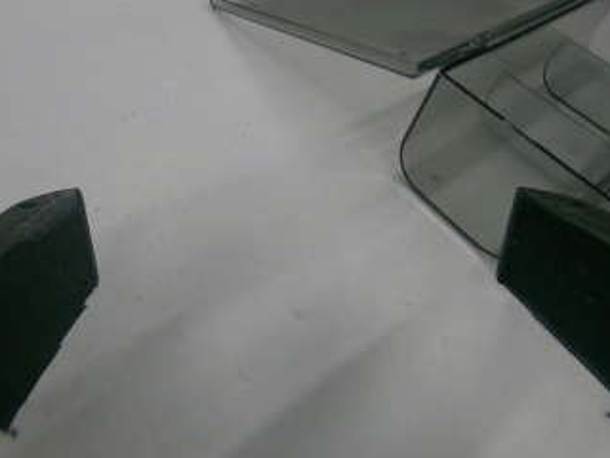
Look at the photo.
Say how far the surface at x=555, y=56 is from the surface at x=311, y=191.
That's roughly 19.6 cm.
Say how far the box wall at x=452, y=176 is from the surface at x=60, y=113.
That's roughly 15.2 cm.
Say how far the surface at x=304, y=413 is from the surface at x=193, y=197.
That's roughly 7.5 cm.
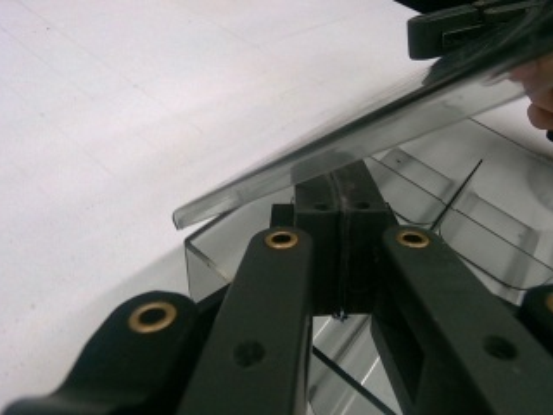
Say how far the surface at x=139, y=215 is from the box at x=527, y=225.
That's roughly 23.4 cm.
Say how far the surface at x=152, y=178 is from the surface at x=272, y=338.
That's roughly 17.0 cm.
Say how far the surface at x=66, y=49 is from the surface at x=161, y=38.
That's roughly 7.1 cm.
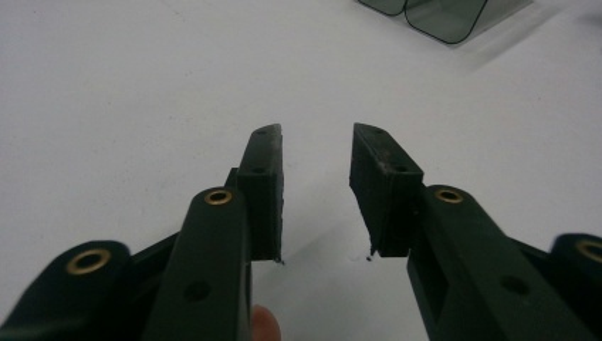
Say how far the surface at x=435, y=14 is from the surface at x=210, y=103.
That's roughly 22.2 cm.
Say how far the box at x=440, y=14 is from the surface at x=70, y=124.
That's roughly 29.4 cm.
Say how far the surface at x=92, y=195 is from the surface at x=67, y=58.
That's roughly 11.8 cm.
